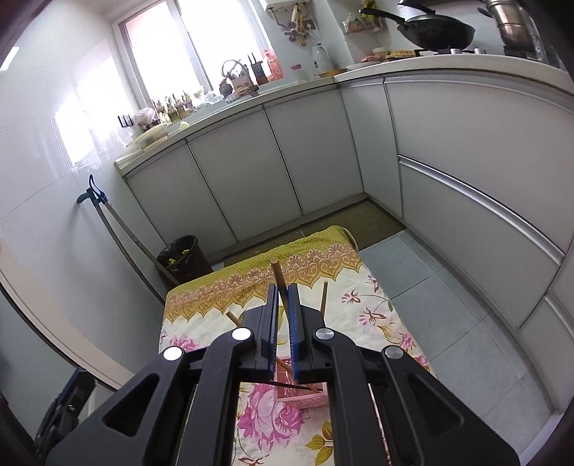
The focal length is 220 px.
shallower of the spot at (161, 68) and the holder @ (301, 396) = holder @ (301, 396)
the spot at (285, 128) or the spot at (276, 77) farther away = spot at (276, 77)
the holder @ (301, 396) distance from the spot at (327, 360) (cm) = 24.8
